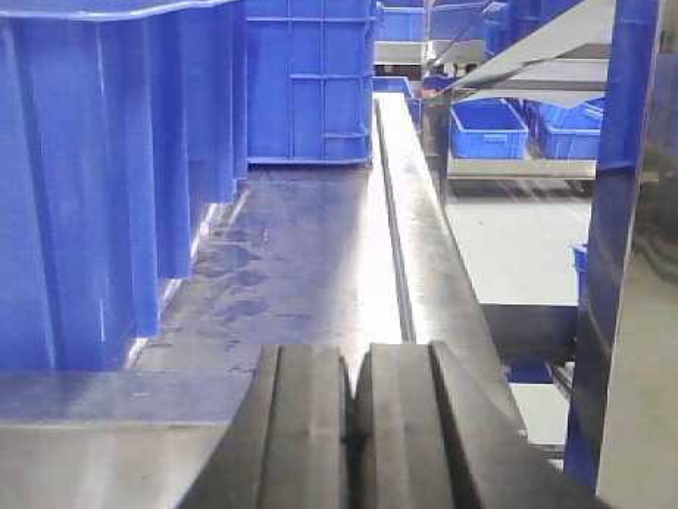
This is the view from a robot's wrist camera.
pixel column 221, row 396 vs pixel column 193, row 231 closest - Pixel column 221, row 396.
greater camera distance (pixel column 539, row 496, pixel column 66, row 484) - Pixel column 66, row 484.
Euclidean pixel column 539, row 496–pixel column 193, row 231 - 41.5 cm.
pixel column 19, row 468 range from camera - 27.8 cm.
d(pixel column 66, row 484, pixel column 78, row 3) - 17.5 cm.
distance camera to pixel column 78, row 3 - 24.8 cm.
pixel column 221, row 396 / pixel column 616, row 84 distance - 19.0 cm.
